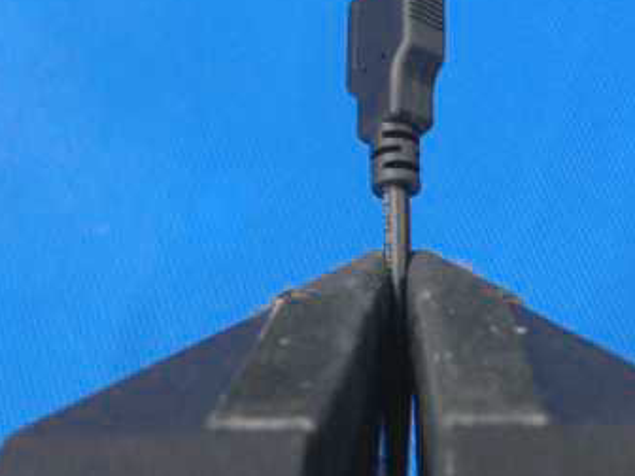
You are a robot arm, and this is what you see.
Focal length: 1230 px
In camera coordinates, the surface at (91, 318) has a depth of 9.9 inches.
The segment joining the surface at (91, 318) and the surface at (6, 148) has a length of 1.7 inches.
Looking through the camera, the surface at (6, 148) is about 10.6 inches away.
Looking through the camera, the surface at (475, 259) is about 10.3 inches away.
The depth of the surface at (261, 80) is 10.9 inches.
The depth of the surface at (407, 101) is 6.5 inches.
